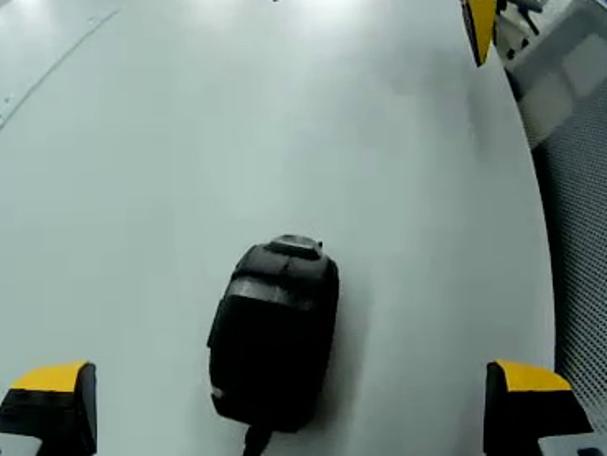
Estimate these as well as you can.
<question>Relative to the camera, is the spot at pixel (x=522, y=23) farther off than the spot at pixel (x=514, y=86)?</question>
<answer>yes</answer>
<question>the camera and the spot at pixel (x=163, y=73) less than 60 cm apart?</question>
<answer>yes</answer>
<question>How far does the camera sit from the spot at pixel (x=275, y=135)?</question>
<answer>28.5 cm from the camera.</answer>
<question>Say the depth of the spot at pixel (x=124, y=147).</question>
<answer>Looks like 27.6 cm.</answer>
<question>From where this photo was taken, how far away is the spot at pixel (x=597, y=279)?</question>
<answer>21.0 cm or so.</answer>
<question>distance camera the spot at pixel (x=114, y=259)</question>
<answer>22.3 cm, roughly.</answer>
